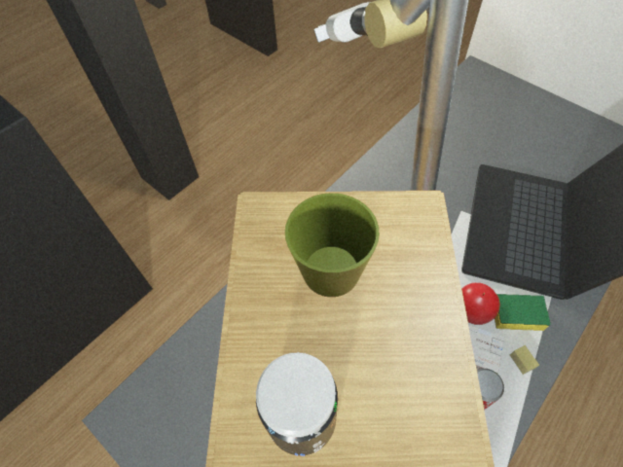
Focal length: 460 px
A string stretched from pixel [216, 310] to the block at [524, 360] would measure 61.0 cm.
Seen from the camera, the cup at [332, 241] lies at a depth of 51.4 cm.
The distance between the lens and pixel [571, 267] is 94.7 cm.
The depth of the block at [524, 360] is 85.0 cm.
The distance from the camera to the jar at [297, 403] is 33.4 cm.
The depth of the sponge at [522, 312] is 89.2 cm.
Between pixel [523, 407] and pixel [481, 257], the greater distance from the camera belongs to pixel [481, 257].
